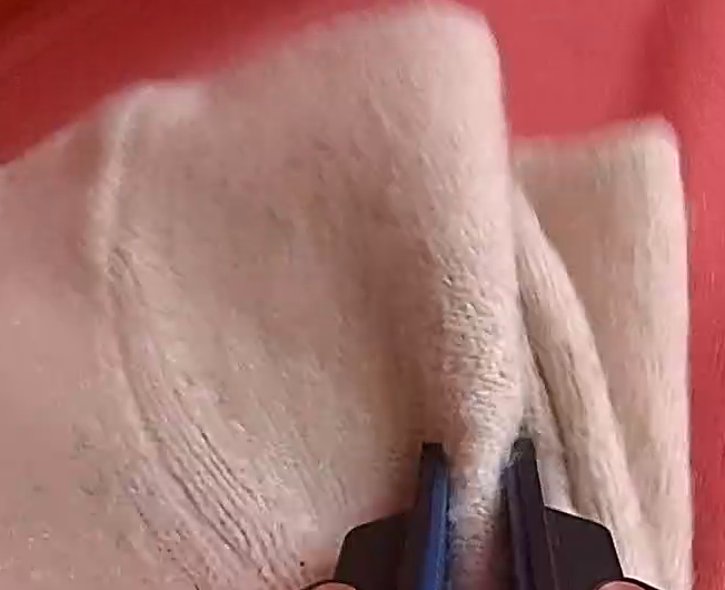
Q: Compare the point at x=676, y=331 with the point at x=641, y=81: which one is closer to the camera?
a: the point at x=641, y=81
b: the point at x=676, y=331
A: b: the point at x=676, y=331
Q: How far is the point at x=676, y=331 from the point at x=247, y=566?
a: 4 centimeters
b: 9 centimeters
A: b: 9 centimeters
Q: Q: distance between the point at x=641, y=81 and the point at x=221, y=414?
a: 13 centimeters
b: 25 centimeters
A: a: 13 centimeters
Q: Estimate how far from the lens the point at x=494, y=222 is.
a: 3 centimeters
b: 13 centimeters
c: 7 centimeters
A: b: 13 centimeters
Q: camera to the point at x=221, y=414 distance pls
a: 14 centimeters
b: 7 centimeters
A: a: 14 centimeters
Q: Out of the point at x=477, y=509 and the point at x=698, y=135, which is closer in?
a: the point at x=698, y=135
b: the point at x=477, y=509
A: b: the point at x=477, y=509
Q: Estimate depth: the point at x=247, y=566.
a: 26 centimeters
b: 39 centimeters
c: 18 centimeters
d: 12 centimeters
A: d: 12 centimeters
